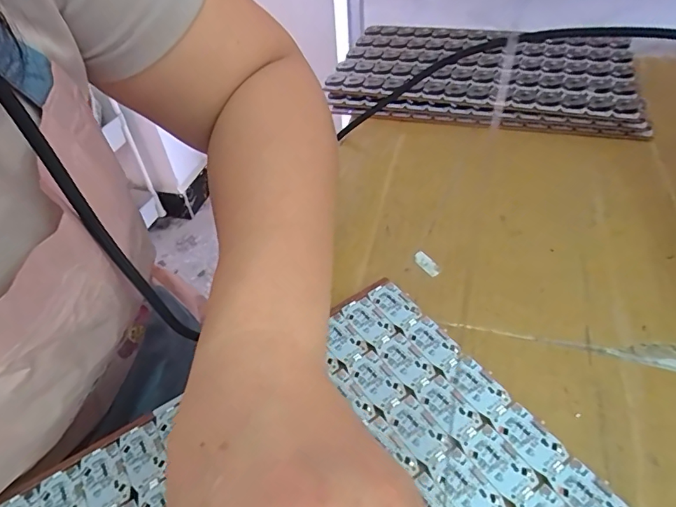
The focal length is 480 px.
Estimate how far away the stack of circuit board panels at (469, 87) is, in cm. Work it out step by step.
Edge pixels: (323, 83), (645, 103)
True size ≈ 29.9 cm
Size in the image = √((645 − 323)² + (103 − 83)²) = 323 px
Distance from the camera = focal length × true size / size in the image = 480 × 29.9 / 323 = 44.4 cm
